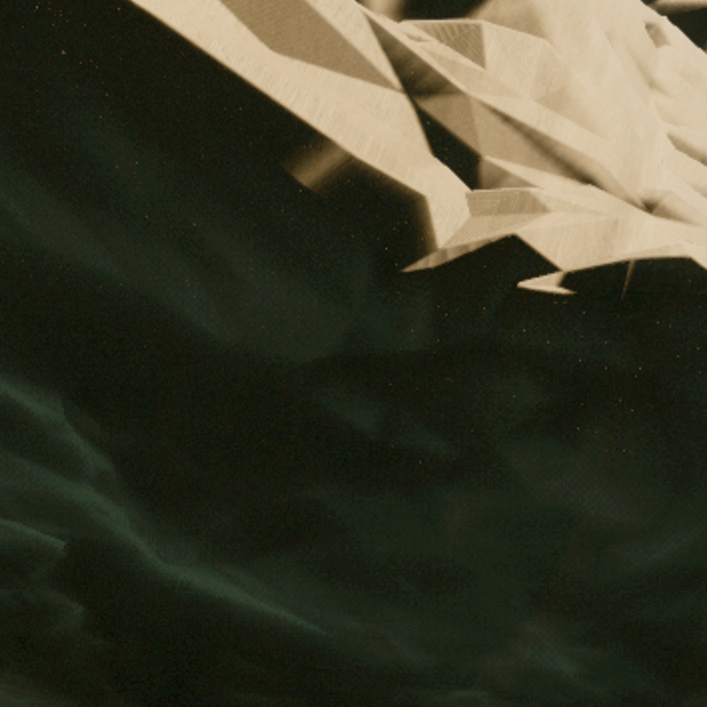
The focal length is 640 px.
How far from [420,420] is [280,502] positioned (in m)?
1.61

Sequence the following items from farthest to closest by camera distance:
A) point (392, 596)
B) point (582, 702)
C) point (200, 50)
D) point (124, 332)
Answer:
1. point (582, 702)
2. point (392, 596)
3. point (124, 332)
4. point (200, 50)

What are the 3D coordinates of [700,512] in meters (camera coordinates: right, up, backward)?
(2.94, -1.33, -4.89)

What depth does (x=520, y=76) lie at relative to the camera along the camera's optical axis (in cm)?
545

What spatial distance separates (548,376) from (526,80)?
2.57m

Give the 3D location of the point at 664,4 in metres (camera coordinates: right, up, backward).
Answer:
(8.37, 9.20, -17.36)

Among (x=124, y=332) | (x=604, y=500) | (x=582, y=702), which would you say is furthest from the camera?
(x=582, y=702)

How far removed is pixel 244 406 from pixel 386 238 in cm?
192

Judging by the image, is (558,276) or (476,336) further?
(476,336)

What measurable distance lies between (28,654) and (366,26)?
10.8 m

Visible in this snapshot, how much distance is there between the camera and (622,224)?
455 centimetres

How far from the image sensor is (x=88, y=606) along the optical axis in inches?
355

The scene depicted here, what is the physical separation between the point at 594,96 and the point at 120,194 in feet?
12.8

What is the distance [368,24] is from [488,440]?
3.14 m

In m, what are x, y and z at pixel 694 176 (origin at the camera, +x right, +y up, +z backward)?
(4.10, 2.12, -7.46)

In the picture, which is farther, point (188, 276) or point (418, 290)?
point (188, 276)

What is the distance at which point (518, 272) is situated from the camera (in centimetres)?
453

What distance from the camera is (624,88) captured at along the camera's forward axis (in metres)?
6.97

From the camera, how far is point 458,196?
16.1 ft

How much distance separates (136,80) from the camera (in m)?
4.37

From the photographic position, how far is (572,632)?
21.0 feet

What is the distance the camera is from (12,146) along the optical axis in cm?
466

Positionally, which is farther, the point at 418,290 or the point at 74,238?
the point at 74,238
